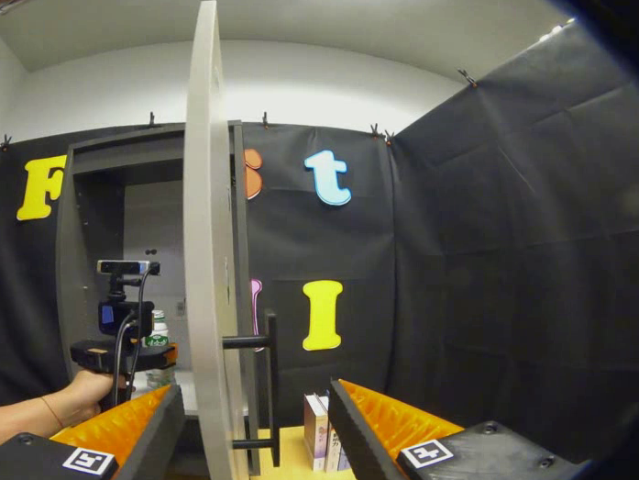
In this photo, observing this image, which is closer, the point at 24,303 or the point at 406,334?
the point at 24,303

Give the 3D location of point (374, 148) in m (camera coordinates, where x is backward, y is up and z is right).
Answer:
(-1.336, 0.491, 0.280)

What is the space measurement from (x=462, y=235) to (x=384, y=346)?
594mm

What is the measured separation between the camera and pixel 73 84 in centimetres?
88.5

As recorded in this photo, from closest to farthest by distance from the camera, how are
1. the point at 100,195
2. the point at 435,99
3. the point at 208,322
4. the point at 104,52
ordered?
the point at 208,322 < the point at 100,195 < the point at 104,52 < the point at 435,99

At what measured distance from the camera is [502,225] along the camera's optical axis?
755 millimetres

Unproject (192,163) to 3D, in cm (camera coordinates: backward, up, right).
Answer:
(-14.7, 4.9, -6.8)

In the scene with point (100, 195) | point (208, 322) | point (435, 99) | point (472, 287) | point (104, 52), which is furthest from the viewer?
point (435, 99)

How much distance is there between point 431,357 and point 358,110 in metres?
1.347

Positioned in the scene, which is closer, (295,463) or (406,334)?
(295,463)

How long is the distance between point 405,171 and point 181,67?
4.015 feet

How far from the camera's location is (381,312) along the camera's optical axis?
116.2cm

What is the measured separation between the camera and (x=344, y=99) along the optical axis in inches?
56.26

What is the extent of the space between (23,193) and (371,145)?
1.542 m

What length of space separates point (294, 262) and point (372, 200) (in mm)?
464

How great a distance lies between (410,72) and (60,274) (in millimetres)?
2275

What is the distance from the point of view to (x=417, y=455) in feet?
0.210

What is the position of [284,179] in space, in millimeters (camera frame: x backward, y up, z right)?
(-1146, 274, -132)

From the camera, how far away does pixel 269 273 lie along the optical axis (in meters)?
1.055

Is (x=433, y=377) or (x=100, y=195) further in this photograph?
(x=433, y=377)

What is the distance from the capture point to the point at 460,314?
0.879 meters

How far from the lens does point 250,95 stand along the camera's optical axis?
1.256m

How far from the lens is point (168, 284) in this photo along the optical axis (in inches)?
28.05
